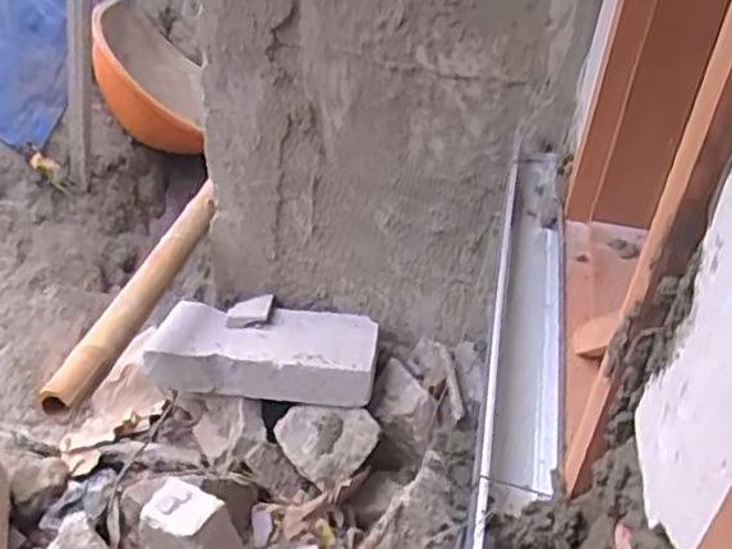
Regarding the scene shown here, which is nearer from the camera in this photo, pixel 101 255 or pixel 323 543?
pixel 323 543

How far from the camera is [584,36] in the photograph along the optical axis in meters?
1.041

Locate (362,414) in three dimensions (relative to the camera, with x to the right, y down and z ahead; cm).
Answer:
(-0.6, 22.7, 127.1)

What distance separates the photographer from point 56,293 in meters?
1.405

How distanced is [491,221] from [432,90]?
0.777 feet

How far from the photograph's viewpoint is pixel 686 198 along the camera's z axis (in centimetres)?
46.5

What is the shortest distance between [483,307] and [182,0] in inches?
38.66

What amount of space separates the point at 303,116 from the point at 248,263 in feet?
1.062

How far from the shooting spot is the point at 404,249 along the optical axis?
1.317 m

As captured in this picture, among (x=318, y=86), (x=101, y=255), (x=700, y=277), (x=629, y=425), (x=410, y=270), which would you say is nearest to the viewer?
(x=700, y=277)

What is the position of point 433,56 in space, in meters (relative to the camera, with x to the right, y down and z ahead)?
(0.095, -0.308, 1.110)

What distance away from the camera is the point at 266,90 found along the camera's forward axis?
1.176 m

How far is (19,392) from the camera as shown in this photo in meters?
1.347

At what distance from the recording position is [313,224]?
4.332ft

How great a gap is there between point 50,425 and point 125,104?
0.602 m

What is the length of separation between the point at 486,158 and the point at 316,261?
0.351m

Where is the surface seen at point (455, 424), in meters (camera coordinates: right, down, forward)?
(0.146, 0.246, 1.289)

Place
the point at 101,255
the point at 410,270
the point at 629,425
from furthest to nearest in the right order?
the point at 101,255 > the point at 410,270 > the point at 629,425

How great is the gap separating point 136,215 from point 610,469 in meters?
1.217

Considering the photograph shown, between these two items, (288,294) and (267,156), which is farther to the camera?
(288,294)

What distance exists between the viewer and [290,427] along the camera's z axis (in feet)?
4.196

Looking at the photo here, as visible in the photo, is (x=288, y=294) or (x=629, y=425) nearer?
(x=629, y=425)

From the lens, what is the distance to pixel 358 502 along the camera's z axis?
1.286 metres
